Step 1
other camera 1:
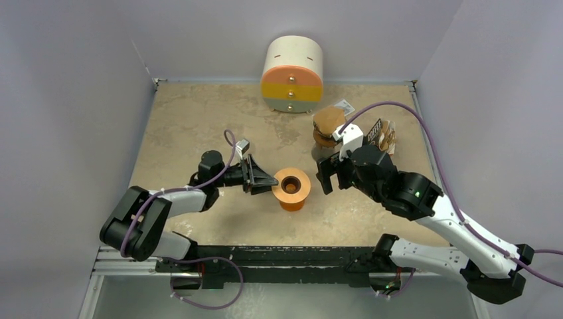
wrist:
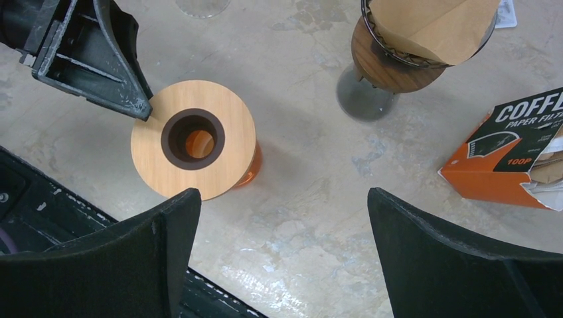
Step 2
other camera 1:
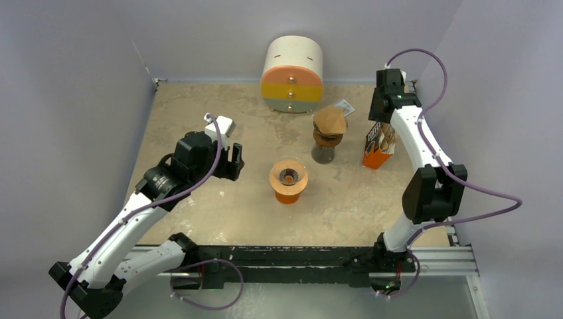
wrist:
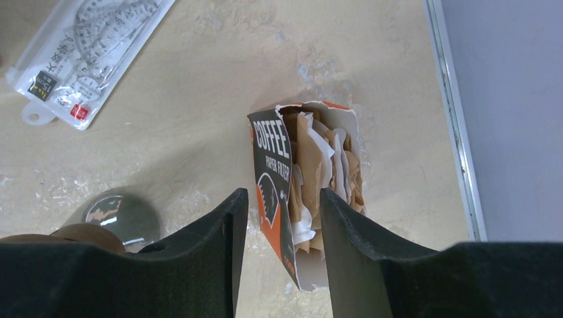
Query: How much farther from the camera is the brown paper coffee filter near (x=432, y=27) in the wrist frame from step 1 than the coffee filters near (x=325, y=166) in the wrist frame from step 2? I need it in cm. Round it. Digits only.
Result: 3
